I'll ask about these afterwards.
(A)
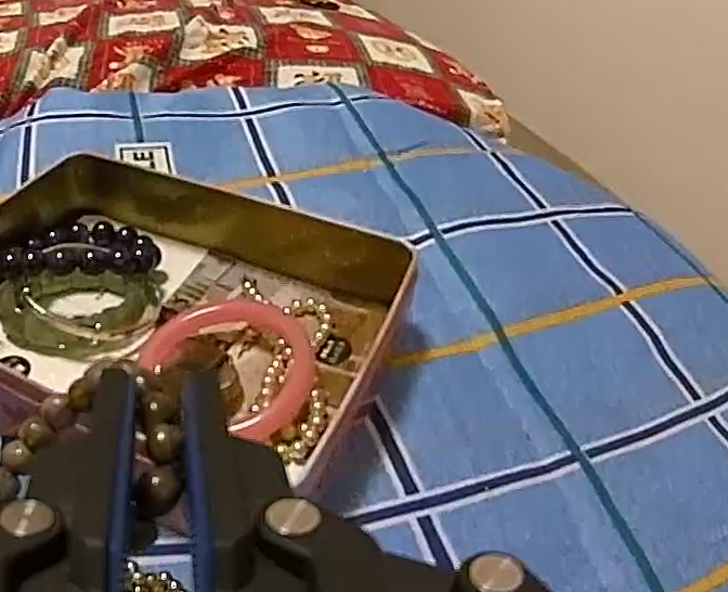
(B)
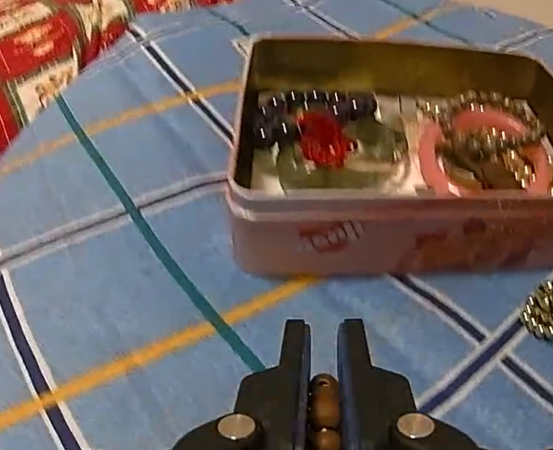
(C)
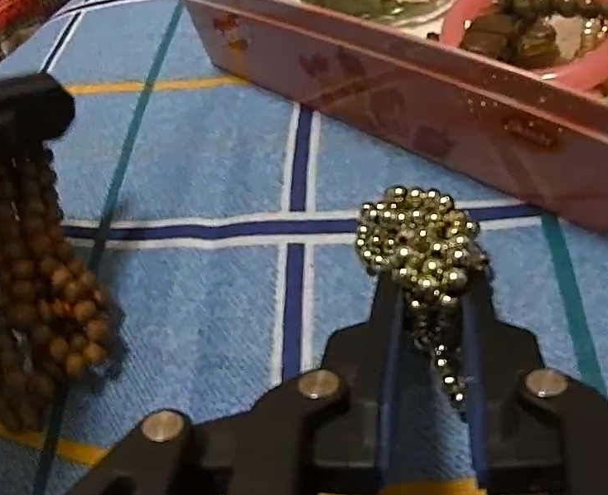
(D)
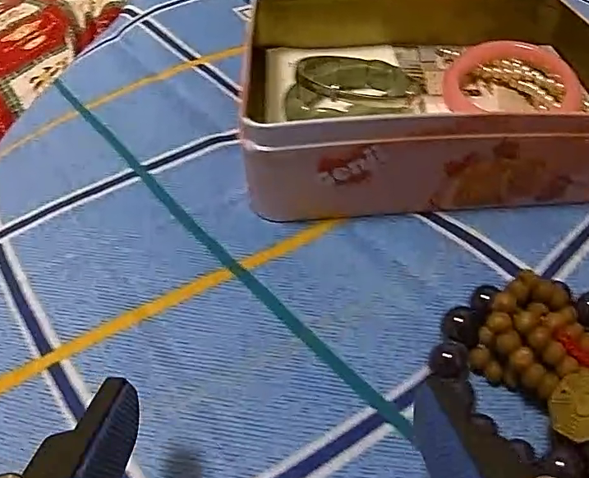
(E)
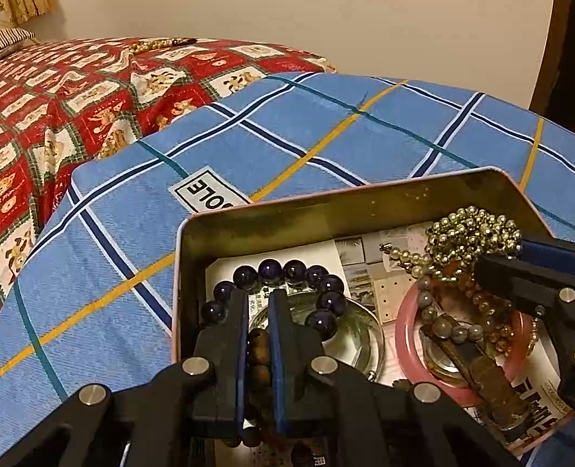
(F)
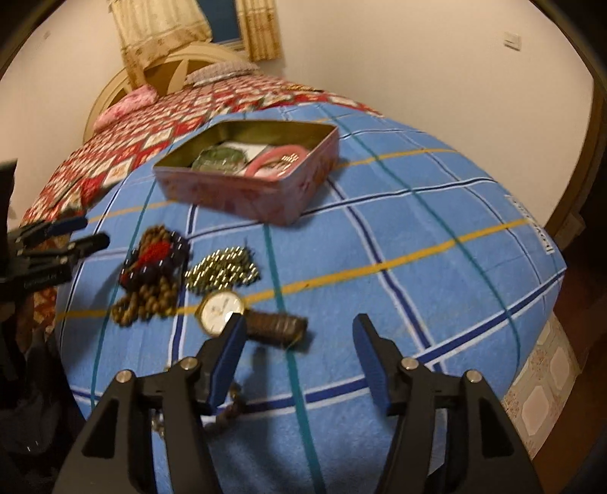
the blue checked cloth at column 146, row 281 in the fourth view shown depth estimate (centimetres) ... 18.5
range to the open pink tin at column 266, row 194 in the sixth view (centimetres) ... 18.4
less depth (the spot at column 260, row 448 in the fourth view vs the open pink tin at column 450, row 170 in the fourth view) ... spot at column 260, row 448 in the fourth view
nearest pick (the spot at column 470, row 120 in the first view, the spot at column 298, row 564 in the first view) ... spot at column 298, row 564 in the first view
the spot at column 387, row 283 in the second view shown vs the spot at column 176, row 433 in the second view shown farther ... spot at column 387, row 283 in the second view shown
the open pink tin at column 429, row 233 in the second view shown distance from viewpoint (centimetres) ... 18.9
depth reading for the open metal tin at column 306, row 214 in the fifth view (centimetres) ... 18.1
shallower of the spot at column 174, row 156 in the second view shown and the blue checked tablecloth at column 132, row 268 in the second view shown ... blue checked tablecloth at column 132, row 268 in the second view shown
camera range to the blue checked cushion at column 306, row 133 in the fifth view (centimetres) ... 27.1
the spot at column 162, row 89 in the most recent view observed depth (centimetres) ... 146.4
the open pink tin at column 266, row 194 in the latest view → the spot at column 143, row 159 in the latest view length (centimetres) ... 43.3
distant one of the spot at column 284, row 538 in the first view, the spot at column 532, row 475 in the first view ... spot at column 532, row 475 in the first view
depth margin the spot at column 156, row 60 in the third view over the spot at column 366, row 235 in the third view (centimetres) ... 9.3
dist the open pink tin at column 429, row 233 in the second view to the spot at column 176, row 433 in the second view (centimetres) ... 12.7
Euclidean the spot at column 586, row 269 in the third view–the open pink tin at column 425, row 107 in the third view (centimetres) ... 6.6
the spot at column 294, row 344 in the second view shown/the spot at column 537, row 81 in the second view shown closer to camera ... spot at column 294, row 344 in the second view shown
